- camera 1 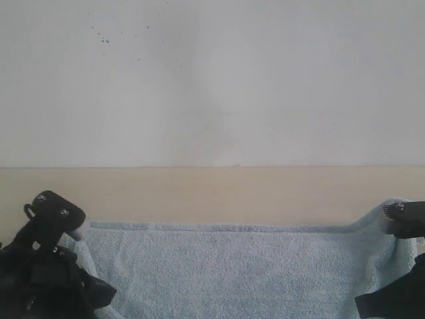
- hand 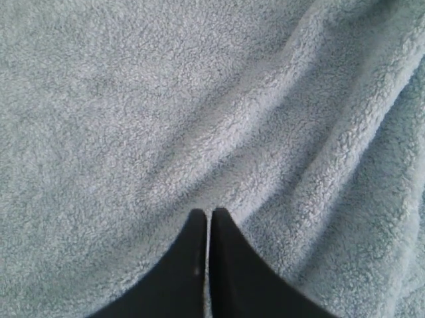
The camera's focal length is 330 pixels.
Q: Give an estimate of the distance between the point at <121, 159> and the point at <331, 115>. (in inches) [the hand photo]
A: about 5.5 inches
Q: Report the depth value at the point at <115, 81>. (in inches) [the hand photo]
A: about 8.9 inches
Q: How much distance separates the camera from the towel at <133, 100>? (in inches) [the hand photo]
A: about 8.8 inches
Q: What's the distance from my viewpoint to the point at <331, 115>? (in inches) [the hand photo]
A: about 8.2 inches
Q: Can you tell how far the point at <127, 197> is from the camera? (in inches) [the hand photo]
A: about 8.3 inches
